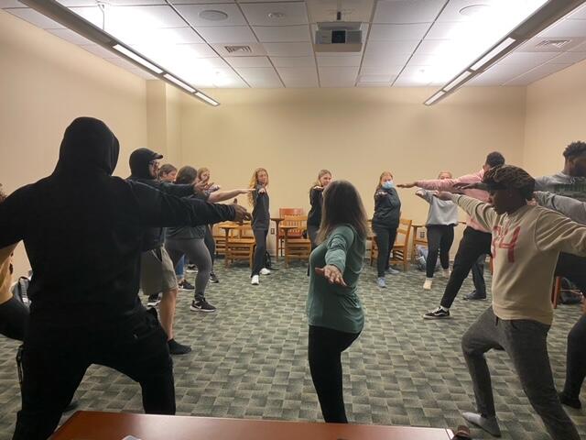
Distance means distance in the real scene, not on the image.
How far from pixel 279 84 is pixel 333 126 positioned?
51.0 inches

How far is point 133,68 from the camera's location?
680cm

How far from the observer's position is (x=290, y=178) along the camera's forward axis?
8156 millimetres

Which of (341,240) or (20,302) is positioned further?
(20,302)

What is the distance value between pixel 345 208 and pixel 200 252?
2.40 meters

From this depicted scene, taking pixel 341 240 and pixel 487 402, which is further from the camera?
pixel 487 402

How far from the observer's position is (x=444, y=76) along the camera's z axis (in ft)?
22.9

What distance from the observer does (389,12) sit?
13.8 ft

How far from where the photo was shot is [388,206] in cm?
588

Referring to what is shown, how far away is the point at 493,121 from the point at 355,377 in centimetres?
646

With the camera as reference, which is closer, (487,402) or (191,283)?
(487,402)

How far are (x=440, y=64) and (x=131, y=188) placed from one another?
19.2 ft

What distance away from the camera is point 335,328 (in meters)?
1.91

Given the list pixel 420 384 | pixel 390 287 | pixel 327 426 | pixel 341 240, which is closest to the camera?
pixel 327 426

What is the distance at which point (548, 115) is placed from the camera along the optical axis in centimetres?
694

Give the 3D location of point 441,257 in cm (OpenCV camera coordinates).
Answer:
(212, 53, 594)

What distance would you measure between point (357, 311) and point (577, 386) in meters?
1.68

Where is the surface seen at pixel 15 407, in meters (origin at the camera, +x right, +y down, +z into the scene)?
(-1.71, 1.15, 2.56)

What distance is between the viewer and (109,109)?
21.3 feet

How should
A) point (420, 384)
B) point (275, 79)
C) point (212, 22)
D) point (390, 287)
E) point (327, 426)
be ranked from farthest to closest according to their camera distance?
point (275, 79) → point (390, 287) → point (212, 22) → point (420, 384) → point (327, 426)

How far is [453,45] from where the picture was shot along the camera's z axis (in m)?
5.25

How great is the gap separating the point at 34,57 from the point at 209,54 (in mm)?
2093

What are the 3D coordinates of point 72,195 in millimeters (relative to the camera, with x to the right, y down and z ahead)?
(-758, -83, 1432)
